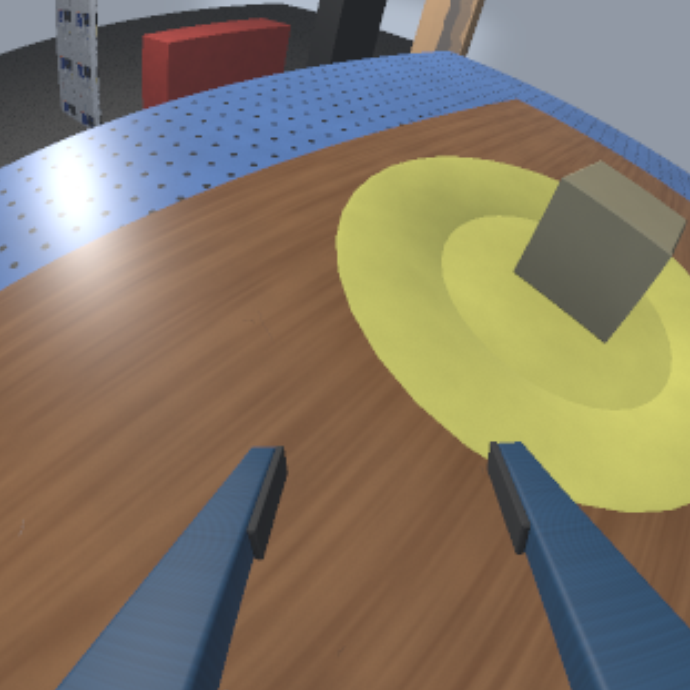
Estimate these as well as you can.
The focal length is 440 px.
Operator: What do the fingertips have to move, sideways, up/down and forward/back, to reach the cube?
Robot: Right: 9.5 cm, up: 3.7 cm, forward: 9.1 cm
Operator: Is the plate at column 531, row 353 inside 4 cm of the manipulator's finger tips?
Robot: No
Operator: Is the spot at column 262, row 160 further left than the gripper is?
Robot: Yes
